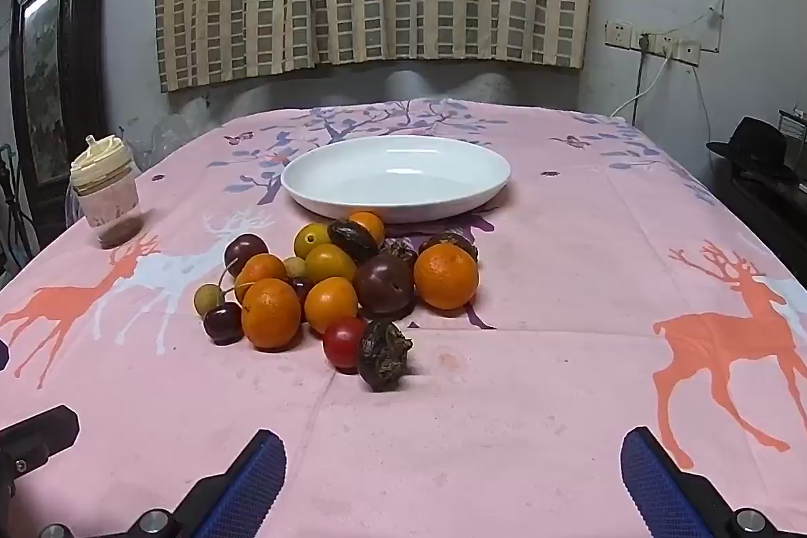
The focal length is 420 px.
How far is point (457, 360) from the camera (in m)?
0.251
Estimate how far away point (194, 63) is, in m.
1.027
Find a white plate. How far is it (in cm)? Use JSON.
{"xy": [397, 177], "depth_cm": 48.8}
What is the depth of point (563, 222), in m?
0.404
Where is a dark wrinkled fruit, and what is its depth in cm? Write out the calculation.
Location: (381, 356)
Opposite edges: (375, 391), (391, 322)
Apparent size = sqrt((391 - 375)^2 + (391 - 322)^2) = 71 px
Real size: about 4.0 cm
Depth = focal length * real size / apparent size = 420 * 4.0 / 71 = 23.7 cm
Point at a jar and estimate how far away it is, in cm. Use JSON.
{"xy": [104, 199], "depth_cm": 34.5}
